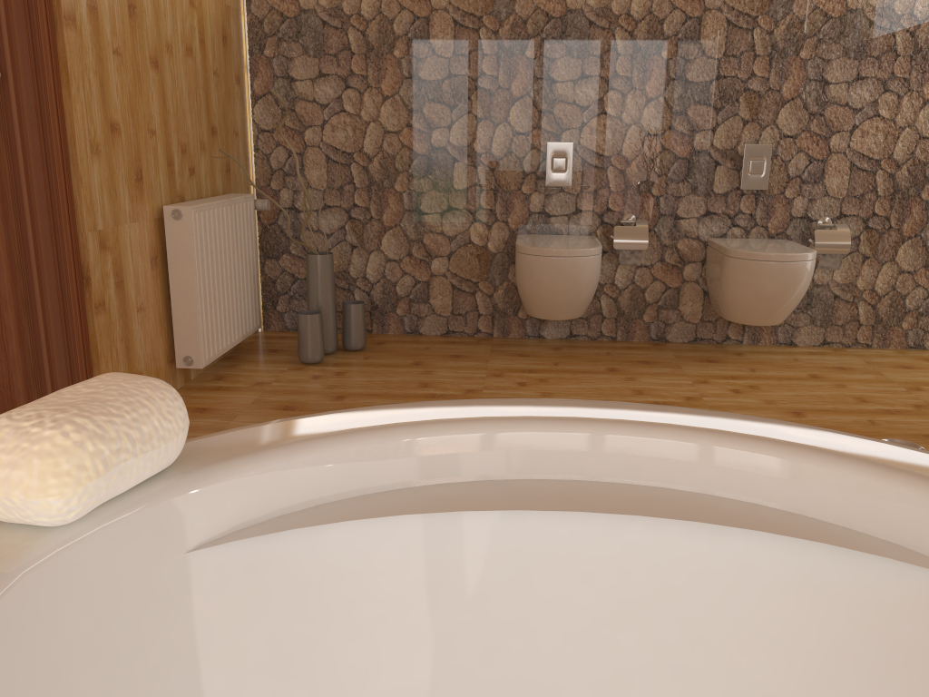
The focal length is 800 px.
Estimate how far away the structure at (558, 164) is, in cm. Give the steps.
Opposite edges: (560, 142), (558, 186)
True size ≈ 20.4 cm
Size in pixels = √((560 - 558)² + (186 - 142)²) = 44 px
Depth = focal length · true size / size in pixels = 800 · 20.4 / 44 = 370.9 cm
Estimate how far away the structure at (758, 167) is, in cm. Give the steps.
Opposite edges: (758, 144), (754, 189)
True size ≈ 20.6 cm
Size in pixels = √((758 - 754)² + (189 - 144)²) = 45 px
Depth = focal length · true size / size in pixels = 800 · 20.6 / 45 = 366.2 cm
